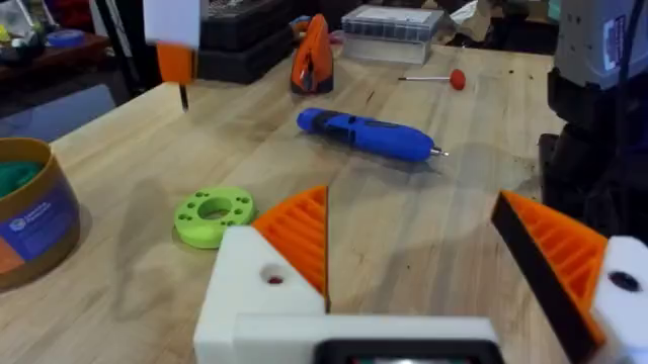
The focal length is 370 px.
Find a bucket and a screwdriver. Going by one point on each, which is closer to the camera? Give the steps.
Bucket: at (38, 207), depth ≈ 33.6 cm
Screwdriver: at (395, 141), depth ≈ 48.4 cm
Comparison: 33.6 < 48.4
Closer to the camera: bucket
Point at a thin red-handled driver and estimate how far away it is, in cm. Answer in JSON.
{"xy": [458, 77], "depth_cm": 68.8}
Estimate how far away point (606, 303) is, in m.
0.13
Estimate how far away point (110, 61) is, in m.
2.92
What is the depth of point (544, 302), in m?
0.16
